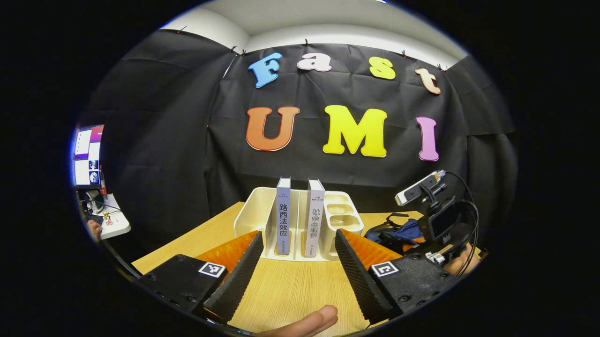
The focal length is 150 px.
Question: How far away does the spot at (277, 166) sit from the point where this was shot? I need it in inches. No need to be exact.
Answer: I'd say 30 in.

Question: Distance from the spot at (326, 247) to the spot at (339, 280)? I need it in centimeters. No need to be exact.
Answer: I'd say 12 cm.

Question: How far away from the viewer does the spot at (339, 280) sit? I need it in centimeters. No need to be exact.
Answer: About 26 cm.

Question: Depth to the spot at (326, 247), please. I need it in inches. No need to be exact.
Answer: Maybe 14 in.

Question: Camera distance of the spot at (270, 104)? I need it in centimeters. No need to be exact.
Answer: Close to 77 cm.

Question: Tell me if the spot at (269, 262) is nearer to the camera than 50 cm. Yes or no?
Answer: yes

